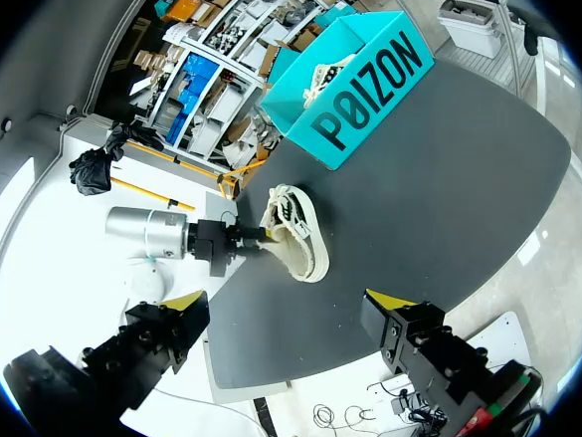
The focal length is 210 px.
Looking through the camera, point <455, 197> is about 0.25 m away.
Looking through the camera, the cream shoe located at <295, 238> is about 0.40 m away.
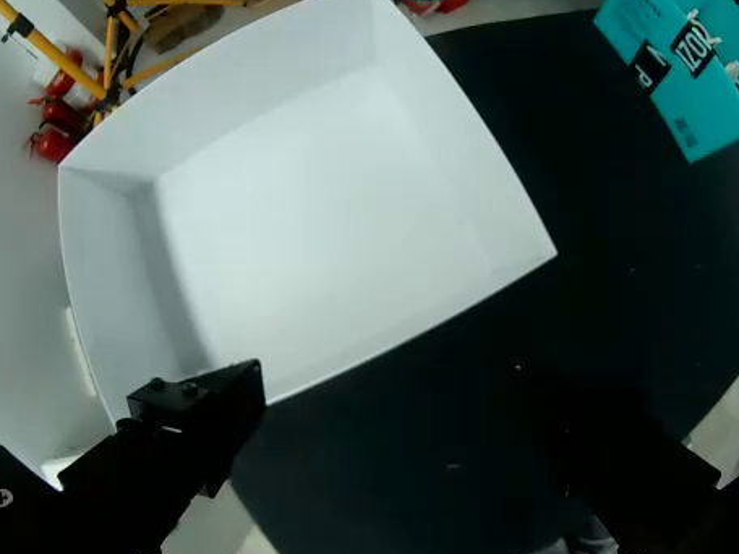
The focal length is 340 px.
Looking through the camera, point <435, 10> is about 1.11 m away.
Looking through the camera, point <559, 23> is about 0.36 m away.
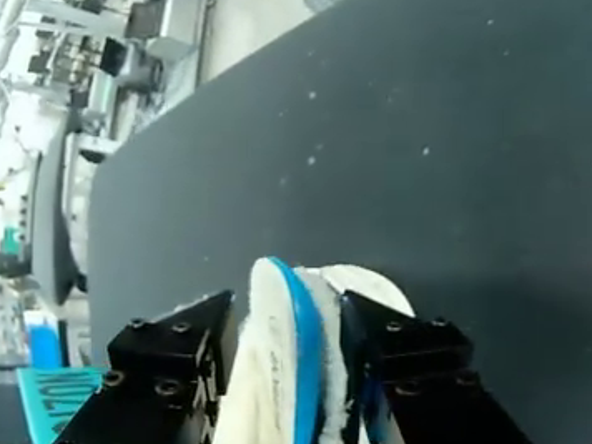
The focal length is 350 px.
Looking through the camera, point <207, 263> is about 0.29 m away.
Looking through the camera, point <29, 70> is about 2.37 m away.
